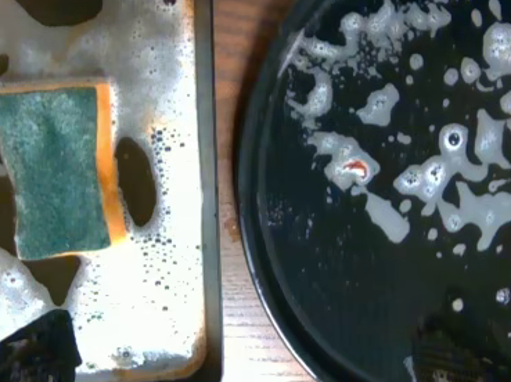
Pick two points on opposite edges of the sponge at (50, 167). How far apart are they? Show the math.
Real span ≈ 5.2 cm
Opposite edges: (9, 172), (113, 161)
Span in pixels = √((113 - 9)² + (172 - 161)²) = 105 px
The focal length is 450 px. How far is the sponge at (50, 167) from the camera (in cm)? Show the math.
Depth = focal length · real span / span in pixels = 450 · 5.2 / 105 = 22.3 cm
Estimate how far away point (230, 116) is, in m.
0.27
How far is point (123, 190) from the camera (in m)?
0.26
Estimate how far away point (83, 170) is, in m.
0.23
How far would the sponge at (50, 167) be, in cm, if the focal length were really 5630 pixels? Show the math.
Depth = focal length · real span / span in pixels = 5630 · 5.2 / 105 = 278.8 cm
